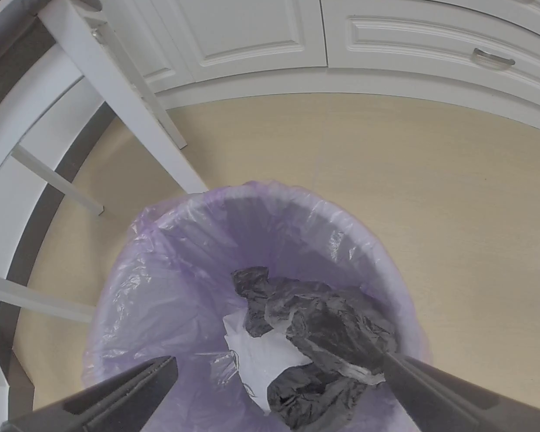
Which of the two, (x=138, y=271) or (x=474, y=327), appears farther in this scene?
(x=474, y=327)

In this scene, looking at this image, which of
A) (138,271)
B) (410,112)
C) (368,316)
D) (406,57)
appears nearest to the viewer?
(368,316)

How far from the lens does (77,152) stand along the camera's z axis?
0.799 metres

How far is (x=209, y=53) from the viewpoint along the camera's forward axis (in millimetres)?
557

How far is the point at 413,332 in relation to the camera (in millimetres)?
94

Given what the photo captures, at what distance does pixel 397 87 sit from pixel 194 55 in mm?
558

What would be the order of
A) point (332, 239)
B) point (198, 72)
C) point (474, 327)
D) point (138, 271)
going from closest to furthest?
point (332, 239) → point (138, 271) → point (474, 327) → point (198, 72)

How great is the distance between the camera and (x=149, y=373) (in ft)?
0.212

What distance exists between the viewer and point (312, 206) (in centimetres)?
14.6

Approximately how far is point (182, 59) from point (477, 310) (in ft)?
2.976

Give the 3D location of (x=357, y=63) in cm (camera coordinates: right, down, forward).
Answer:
(21.2, -38.3, 49.0)

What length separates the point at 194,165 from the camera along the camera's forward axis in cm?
58.0

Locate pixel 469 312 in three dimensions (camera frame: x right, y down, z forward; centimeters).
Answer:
(31.7, 14.2, 26.1)

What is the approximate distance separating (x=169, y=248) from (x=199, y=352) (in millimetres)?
103

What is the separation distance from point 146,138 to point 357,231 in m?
0.218

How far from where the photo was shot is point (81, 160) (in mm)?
823

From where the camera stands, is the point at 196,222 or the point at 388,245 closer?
the point at 196,222

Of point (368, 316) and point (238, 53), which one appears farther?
point (238, 53)

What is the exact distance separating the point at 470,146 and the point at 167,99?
920 millimetres

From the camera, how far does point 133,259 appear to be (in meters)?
0.166

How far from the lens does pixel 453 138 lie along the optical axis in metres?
0.428

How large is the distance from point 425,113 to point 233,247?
0.596 meters

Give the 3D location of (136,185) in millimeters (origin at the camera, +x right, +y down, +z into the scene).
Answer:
(-390, -97, 613)
